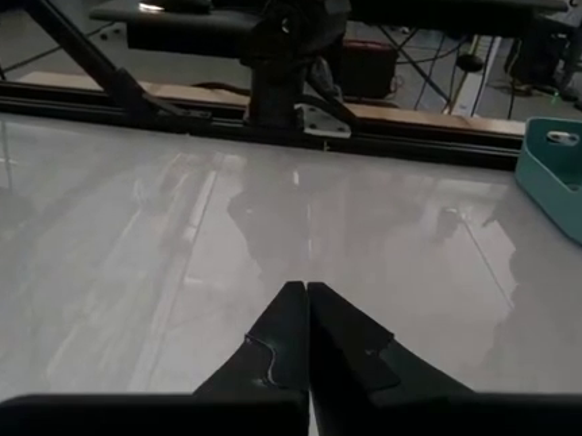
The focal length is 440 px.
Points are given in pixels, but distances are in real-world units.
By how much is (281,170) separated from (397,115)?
0.22m

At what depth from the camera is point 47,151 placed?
395 millimetres

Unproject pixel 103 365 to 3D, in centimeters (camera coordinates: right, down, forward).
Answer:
(-9.5, 7.4, 21.3)

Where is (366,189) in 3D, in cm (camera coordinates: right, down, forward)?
(6.9, -2.6, 41.0)

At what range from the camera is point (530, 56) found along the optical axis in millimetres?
3974

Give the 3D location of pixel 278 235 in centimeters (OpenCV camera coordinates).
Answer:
(-1.0, 1.3, 32.8)

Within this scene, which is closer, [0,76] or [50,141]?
[50,141]

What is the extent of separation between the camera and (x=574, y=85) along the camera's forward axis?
397.0cm

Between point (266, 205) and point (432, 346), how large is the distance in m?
0.17

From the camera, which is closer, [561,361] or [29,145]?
[561,361]

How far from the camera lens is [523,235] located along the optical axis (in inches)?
14.68

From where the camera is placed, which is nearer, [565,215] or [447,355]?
[447,355]

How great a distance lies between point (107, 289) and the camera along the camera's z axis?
10.15 inches

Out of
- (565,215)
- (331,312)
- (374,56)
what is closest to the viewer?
(331,312)

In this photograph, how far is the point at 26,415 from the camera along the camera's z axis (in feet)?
0.11

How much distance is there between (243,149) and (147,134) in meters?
0.10

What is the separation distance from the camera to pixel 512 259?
34.1 cm

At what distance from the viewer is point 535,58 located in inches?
156.53

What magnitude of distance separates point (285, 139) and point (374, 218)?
0.494 ft

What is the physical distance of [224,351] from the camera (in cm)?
23.1

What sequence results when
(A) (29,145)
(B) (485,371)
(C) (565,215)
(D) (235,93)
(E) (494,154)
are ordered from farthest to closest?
(D) (235,93) → (E) (494,154) → (A) (29,145) → (C) (565,215) → (B) (485,371)

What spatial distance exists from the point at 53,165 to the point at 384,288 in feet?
0.98

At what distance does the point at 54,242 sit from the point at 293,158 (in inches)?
9.45
